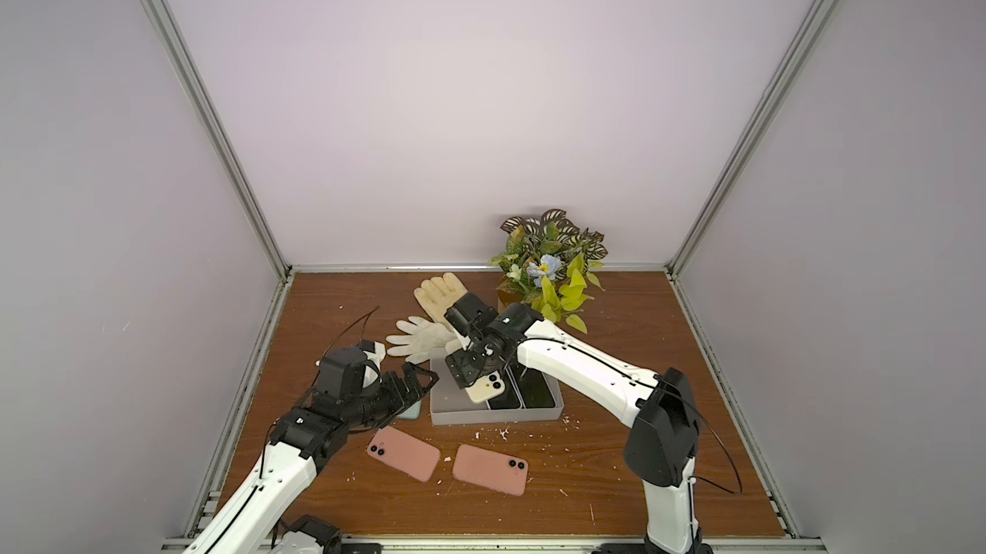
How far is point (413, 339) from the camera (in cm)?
107.4
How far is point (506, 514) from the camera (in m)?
0.815
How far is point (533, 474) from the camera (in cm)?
85.8
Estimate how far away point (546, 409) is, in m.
0.930
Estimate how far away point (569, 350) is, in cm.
55.9
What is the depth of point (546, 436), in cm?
91.2
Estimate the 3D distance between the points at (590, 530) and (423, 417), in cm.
39.9
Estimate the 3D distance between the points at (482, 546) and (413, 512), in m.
0.145
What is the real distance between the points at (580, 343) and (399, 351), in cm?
58.4
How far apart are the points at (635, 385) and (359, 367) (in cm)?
37.4
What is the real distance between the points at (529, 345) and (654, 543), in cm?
38.6
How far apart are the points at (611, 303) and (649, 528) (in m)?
0.629
